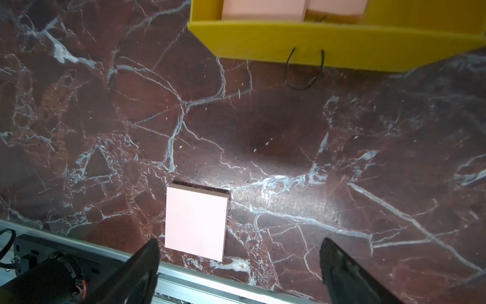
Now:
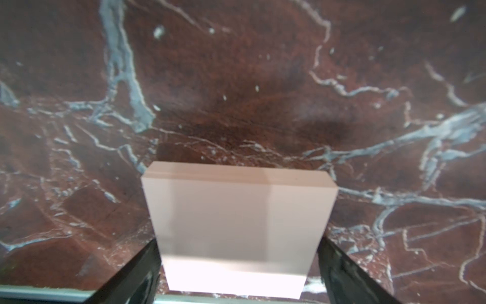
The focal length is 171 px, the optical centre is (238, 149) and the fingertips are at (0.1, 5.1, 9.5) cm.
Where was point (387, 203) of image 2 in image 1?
[255, 212]
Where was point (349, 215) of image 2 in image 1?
[242, 217]
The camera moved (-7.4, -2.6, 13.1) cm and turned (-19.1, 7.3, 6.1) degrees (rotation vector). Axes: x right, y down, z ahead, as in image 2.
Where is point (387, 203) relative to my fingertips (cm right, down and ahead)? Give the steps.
Same point in image 1: (255, 212)
Lens distortion: small
Corrected for the turn = (255, 212) rotated by (19.1, -7.3, -6.1) degrees = (236, 151)
Disparity in x = 236 - 387 = -151 px
Pixels from centre = 236 - 238 = -2 px
Depth = (focal length * move right - pixels from centre * move ahead) / disparity = (171 * (-7.4) - (-2) * 13.1) / (-151) = (-1265.4 - (-26.2)) / (-151) = -1239.2 / (-151) = 8.2 cm
Right of the camera ~ 7.2 cm
Down from the camera ~ 2.4 cm
From the fingertips = (right, down, depth) - fingertips = (7.2, 2.4, 8.2) - (0.1, 5.1, 9.5) = (7.1, -2.7, -1.3) cm
Between the fingers? no
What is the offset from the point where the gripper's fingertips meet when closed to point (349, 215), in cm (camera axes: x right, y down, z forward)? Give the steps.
Same point in image 1: (242, 217)
Lens distortion: small
Corrected for the turn = (242, 217) rotated by (19.1, -7.3, -6.1) degrees = (224, 157)
Disparity in x = 224 - 349 = -125 px
Pixels from centre = 224 - 238 = -14 px
Depth = (focal length * move right - pixels from centre * move ahead) / disparity = (171 * (-7.4) - (-14) * 13.1) / (-125) = (-1265.4 - (-183.4)) / (-125) = -1082 / (-125) = 8.7 cm
Right of the camera ~ 5.7 cm
Down from the camera ~ 3.1 cm
From the fingertips = (right, down, depth) - fingertips = (5.7, 3.1, 8.7) - (0.1, 5.1, 9.5) = (5.6, -2.0, -0.8) cm
Between the fingers? no
